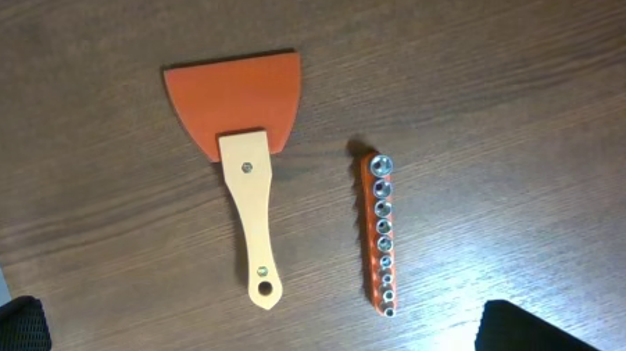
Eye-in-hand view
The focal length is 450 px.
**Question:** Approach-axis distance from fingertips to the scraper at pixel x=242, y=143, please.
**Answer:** approximately 221mm

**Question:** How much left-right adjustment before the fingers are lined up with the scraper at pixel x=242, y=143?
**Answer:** 13mm left

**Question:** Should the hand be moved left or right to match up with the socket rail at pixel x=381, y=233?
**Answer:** right

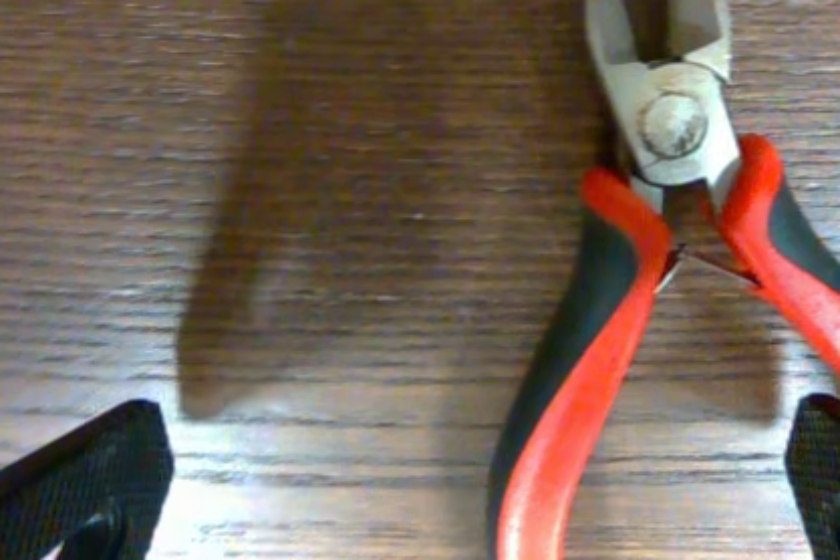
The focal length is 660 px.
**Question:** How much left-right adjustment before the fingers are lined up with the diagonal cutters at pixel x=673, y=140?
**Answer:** 24mm right

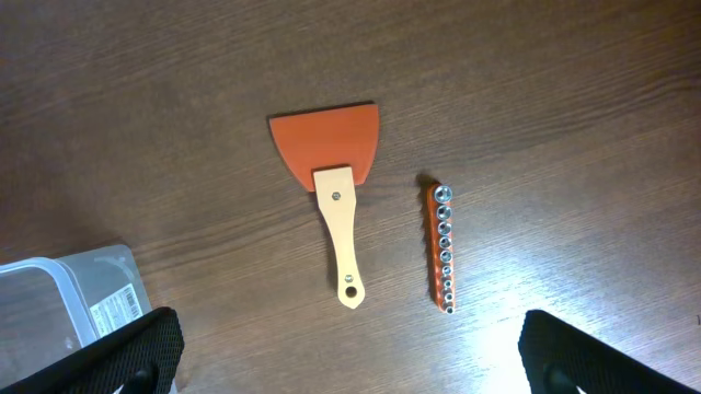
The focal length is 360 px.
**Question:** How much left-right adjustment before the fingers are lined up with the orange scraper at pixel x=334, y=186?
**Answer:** 13mm left

